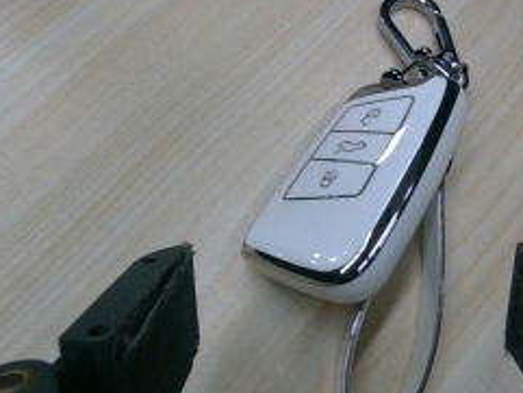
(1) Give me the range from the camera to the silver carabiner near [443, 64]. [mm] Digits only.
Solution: 152
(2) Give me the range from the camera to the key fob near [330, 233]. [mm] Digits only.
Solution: 112
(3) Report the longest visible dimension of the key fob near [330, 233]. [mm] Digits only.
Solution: 64
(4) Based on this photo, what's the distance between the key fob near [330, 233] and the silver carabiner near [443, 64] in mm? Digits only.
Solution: 78
